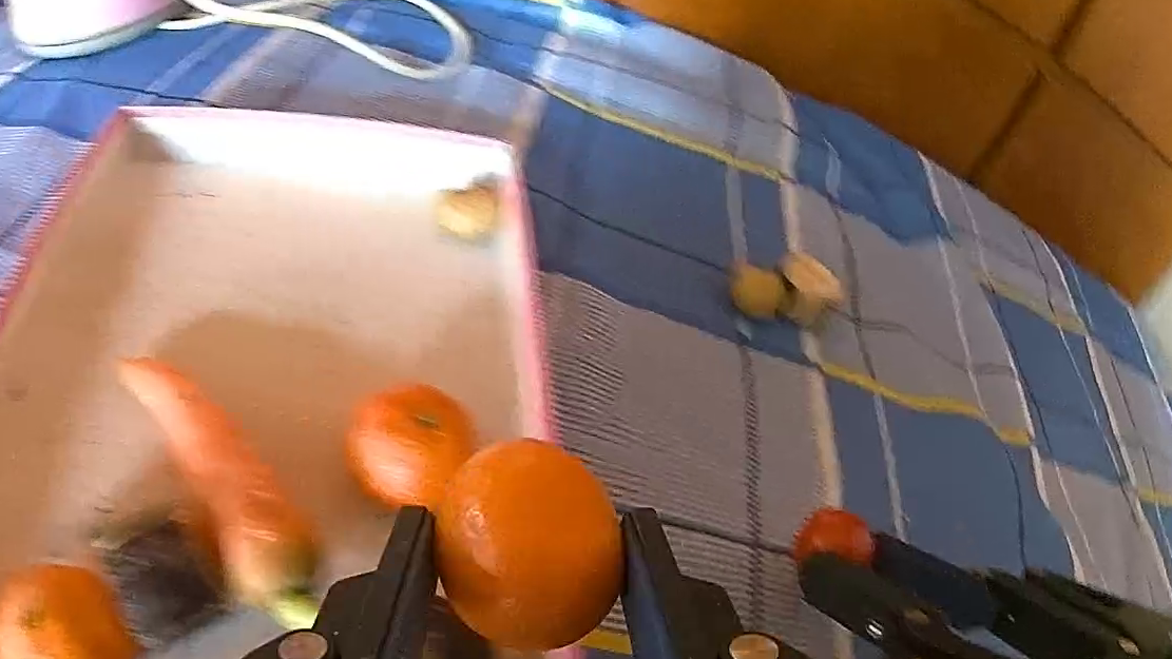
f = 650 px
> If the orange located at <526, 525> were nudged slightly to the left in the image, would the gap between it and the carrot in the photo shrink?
yes
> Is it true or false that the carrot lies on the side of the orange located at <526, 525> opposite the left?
false
